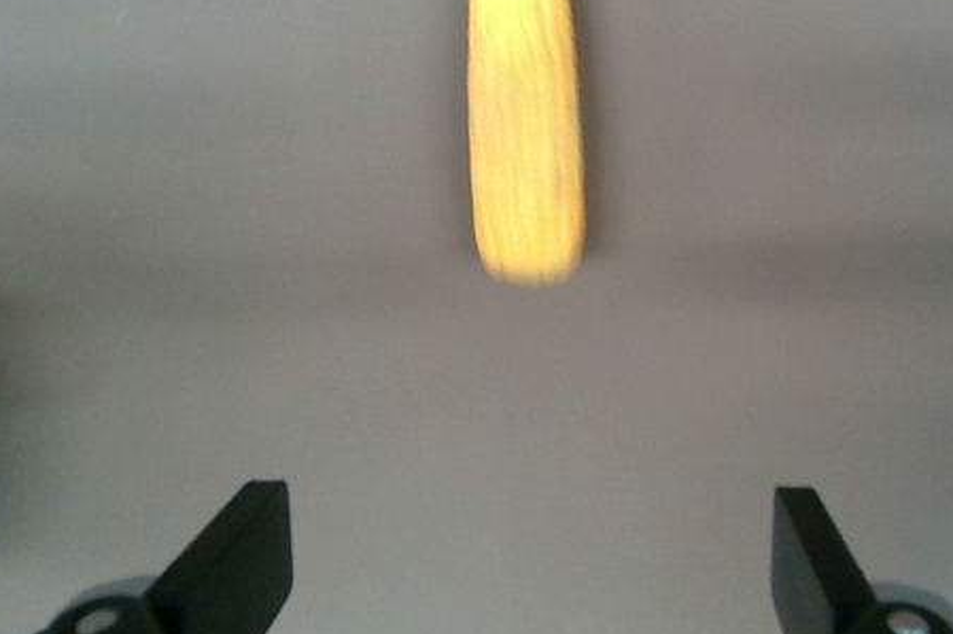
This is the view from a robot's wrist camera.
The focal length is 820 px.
Left/right offset of the corn with respect to the end effector (cm)?
1.6 cm left.
Looking at this wrist-camera photo, should the end effector go up or down to be pointed right at the corn?
Up.
Guess how far the corn is from the lens. I need it in cm.
About 35.2 cm.
